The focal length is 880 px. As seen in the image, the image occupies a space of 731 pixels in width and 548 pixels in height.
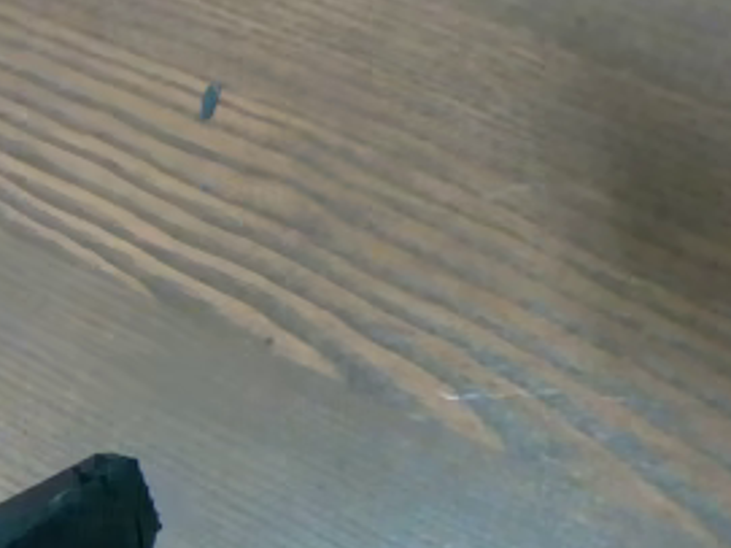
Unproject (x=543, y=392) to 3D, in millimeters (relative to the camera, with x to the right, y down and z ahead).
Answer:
(60, 40, 292)

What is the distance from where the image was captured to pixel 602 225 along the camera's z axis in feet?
0.98

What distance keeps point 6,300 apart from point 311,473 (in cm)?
13.0

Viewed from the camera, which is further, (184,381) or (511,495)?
(184,381)

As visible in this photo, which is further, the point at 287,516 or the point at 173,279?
the point at 173,279

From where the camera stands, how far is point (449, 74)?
325 mm

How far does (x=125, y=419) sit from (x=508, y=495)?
0.438ft

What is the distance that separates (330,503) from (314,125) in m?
0.13

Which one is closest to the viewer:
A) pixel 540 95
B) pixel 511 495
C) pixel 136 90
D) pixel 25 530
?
pixel 25 530

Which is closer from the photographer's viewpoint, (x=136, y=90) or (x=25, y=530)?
(x=25, y=530)

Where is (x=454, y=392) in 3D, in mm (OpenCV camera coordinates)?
(31, 40, 299)

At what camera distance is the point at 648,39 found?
309 mm

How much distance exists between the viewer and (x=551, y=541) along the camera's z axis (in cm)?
28.1

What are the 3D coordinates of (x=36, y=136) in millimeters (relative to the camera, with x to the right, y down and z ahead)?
(-122, -53, 361)

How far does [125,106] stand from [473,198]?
14.0 centimetres

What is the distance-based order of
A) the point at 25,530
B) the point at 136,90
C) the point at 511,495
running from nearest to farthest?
the point at 25,530 < the point at 511,495 < the point at 136,90

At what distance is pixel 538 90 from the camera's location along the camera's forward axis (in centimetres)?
31.5

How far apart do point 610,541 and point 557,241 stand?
0.328 ft

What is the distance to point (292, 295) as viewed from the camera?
12.64 inches

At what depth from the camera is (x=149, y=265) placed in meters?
0.34

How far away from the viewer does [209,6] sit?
35.7cm

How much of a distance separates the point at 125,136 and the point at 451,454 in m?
0.17

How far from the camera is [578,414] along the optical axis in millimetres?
287
